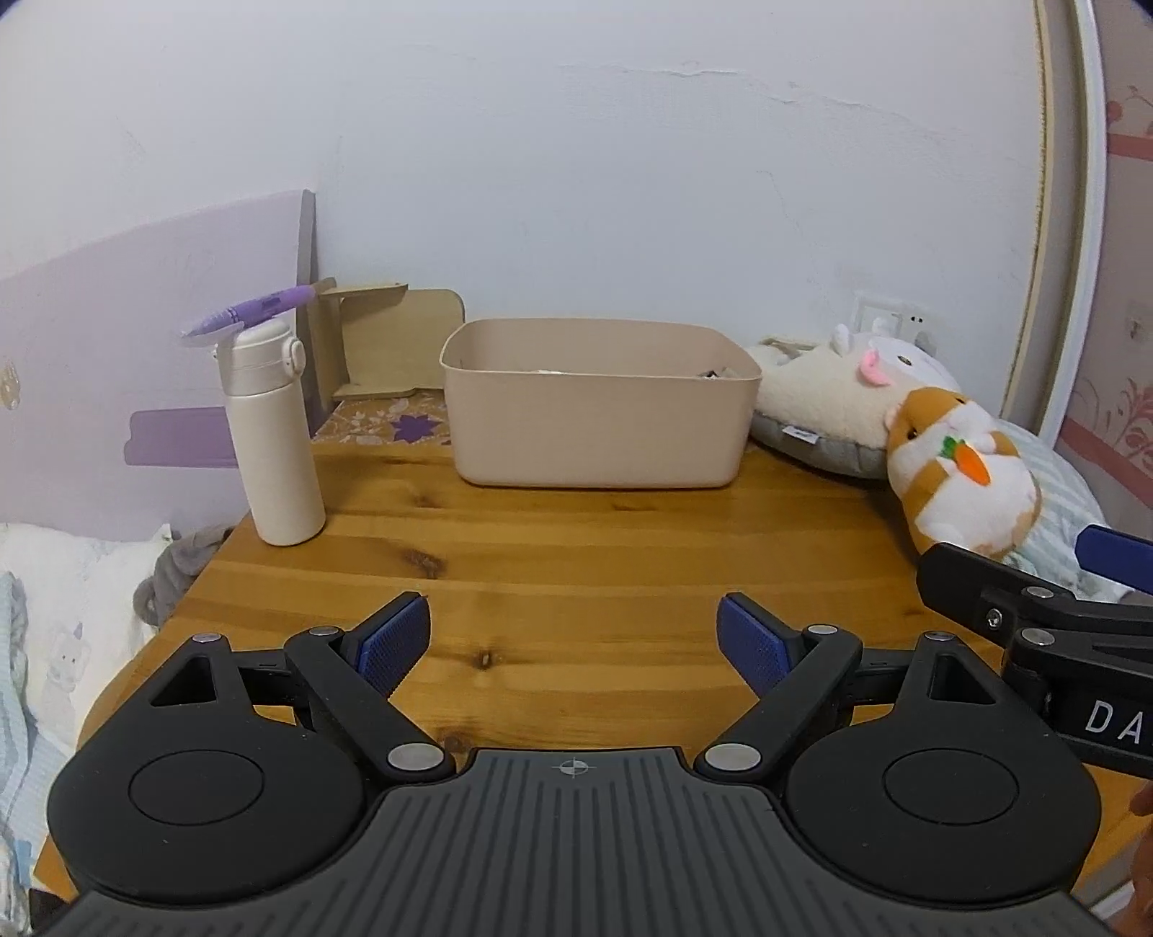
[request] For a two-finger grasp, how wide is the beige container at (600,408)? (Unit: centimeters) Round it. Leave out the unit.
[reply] 27
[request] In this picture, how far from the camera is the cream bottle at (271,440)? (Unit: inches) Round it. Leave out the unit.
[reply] 14
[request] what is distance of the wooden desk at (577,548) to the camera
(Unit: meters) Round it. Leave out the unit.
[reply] 0.43
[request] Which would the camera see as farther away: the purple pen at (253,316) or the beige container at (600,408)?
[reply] beige container
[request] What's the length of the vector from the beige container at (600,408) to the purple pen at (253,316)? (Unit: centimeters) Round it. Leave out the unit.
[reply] 29
